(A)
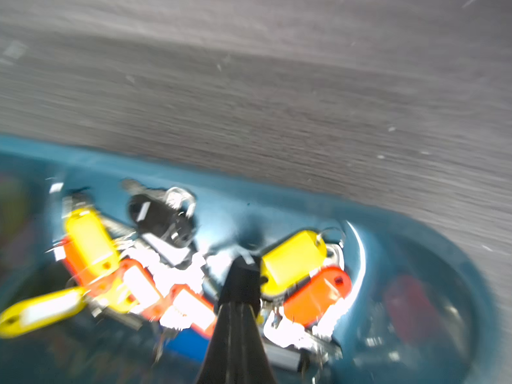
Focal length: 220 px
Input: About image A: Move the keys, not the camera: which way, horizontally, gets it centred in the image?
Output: right
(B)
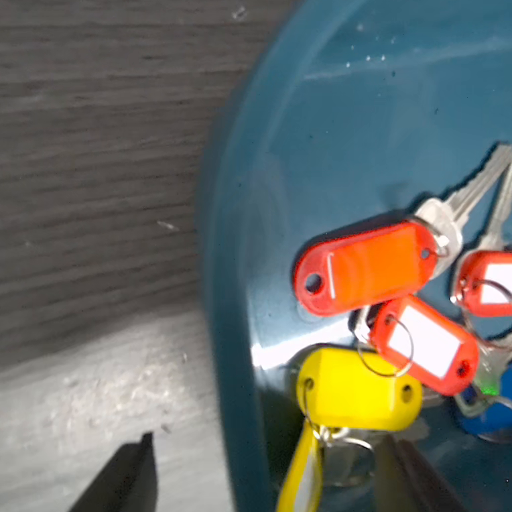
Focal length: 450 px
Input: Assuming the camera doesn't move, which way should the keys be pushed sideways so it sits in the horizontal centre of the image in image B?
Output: left
